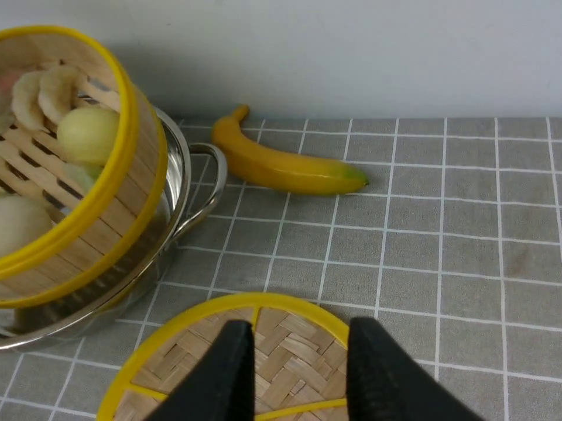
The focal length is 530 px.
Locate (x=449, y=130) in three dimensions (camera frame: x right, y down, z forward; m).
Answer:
(0.167, -0.079, 0.529)

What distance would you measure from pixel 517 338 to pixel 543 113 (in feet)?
0.820

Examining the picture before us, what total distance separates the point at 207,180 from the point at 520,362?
0.323 m

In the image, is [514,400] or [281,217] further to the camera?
[281,217]

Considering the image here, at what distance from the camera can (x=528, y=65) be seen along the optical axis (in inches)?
19.26

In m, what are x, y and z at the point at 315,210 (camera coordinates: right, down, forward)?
(0.032, 0.000, 0.493)

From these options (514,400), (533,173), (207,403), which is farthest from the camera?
(533,173)

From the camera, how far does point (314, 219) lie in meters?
0.488

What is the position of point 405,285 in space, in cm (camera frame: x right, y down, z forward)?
(10.2, 6.2, 43.3)

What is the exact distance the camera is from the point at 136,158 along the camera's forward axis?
15.39 inches

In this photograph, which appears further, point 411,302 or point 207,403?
point 411,302

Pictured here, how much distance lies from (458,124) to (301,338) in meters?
0.277

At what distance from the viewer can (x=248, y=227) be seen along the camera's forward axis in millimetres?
493

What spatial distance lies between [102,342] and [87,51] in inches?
9.39

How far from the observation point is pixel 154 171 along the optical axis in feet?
1.366

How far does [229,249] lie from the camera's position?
0.481m

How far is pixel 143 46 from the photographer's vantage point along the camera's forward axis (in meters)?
0.548

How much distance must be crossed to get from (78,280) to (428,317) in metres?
0.269

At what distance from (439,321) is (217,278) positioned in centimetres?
18.8

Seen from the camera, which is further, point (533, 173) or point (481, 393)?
point (533, 173)

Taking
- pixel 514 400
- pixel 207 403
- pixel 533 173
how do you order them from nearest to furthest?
pixel 207 403 → pixel 514 400 → pixel 533 173

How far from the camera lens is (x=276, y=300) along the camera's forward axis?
42.7 centimetres

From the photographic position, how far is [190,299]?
1.490 ft
